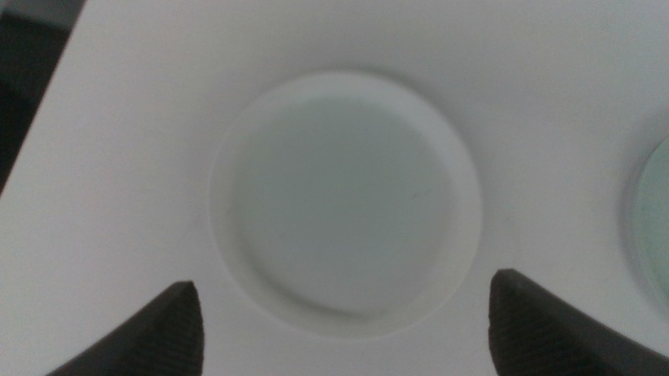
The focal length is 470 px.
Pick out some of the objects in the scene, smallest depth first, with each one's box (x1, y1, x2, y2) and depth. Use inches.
white plate: [209, 72, 482, 337]; 13.1 in
light green plate: [631, 138, 669, 312]; 14.7 in

